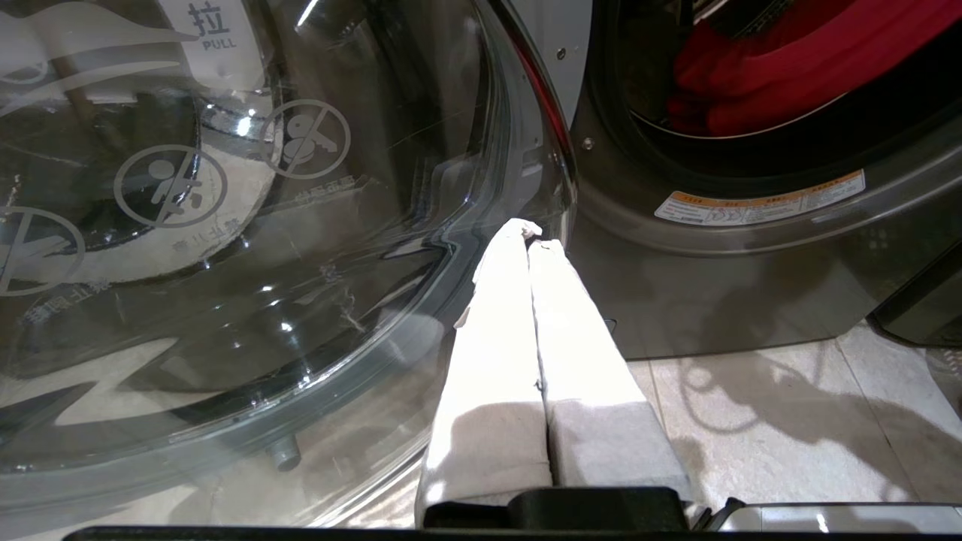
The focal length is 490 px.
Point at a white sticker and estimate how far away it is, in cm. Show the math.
Pixel: (686, 209)
Endpoints: (654, 214), (863, 190)
Span in pixels = √((863 - 654)² + (214 - 190)²) = 210 px
Physical span ≈ 24.0 cm
Depth = focal length × physical span / span in pixels = 490 × 24.0 / 210 = 56.0 cm
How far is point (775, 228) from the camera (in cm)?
57.9
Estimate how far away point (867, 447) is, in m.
0.720
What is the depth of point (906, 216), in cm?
56.4
